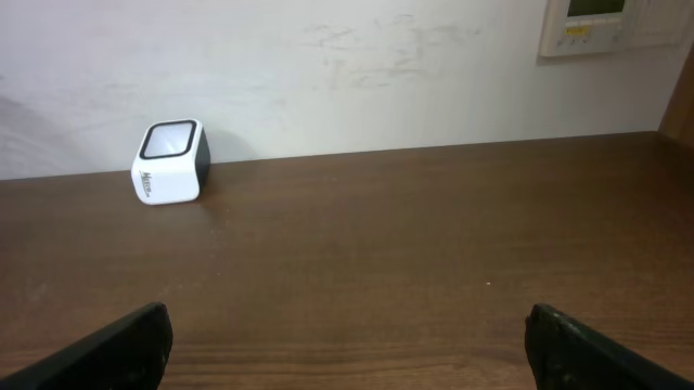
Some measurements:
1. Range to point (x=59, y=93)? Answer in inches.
Roughly 22.5in.
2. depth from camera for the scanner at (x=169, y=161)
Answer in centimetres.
Its depth is about 49.2cm.
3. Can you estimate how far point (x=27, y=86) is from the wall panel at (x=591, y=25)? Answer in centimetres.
They're about 89.9cm apart.
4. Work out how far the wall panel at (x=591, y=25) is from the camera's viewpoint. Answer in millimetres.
Maybe 538mm.
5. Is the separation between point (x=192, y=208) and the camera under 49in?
Yes.
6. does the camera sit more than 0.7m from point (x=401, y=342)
No.
